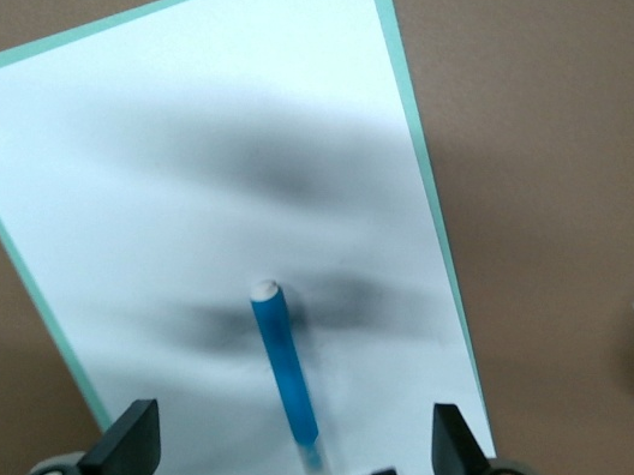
If I'm looking through this camera, how far away is the blue marker near <286, 377> (cm)? -> 25.0 centimeters
The spot at pixel <412, 204> — depth (cm)? -> 24.0 centimeters
Does the spot at pixel <47, 29> appear closer to the camera than the spot at pixel <111, 395> in this picture? Yes or no? -> yes
depth from camera for the spot at pixel <501, 401>
Give it in cm. -> 27.5 centimeters
How far is the spot at pixel <21, 400> from me, looking through this camera (cm)? -> 26.9 centimeters
